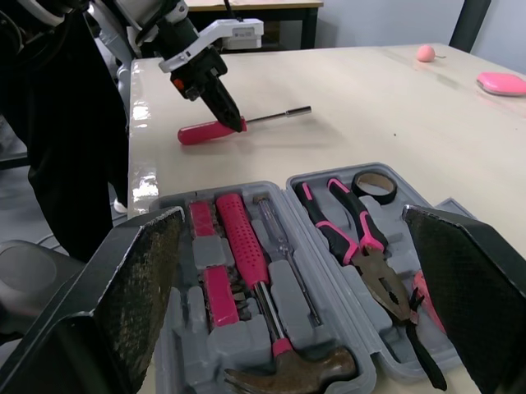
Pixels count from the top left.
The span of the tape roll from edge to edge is 4.3 centimeters.
